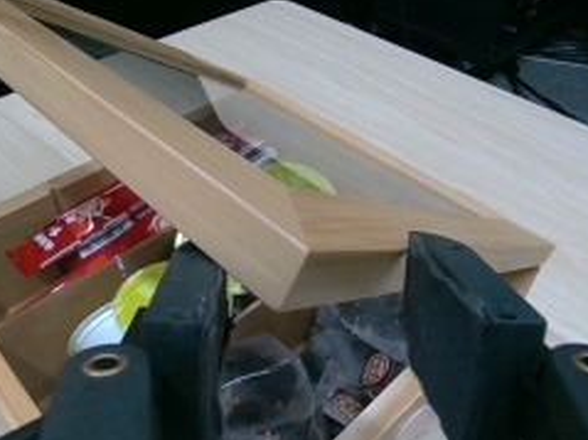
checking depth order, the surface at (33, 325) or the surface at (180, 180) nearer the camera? the surface at (180, 180)
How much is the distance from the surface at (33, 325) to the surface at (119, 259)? around 2.0 in
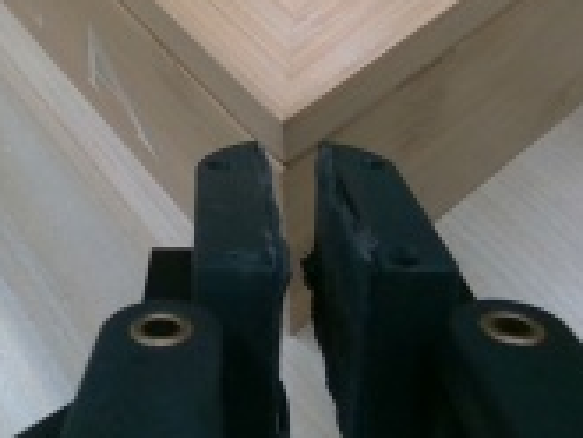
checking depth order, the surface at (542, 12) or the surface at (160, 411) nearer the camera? the surface at (160, 411)
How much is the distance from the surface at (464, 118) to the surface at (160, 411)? around 4.1 in
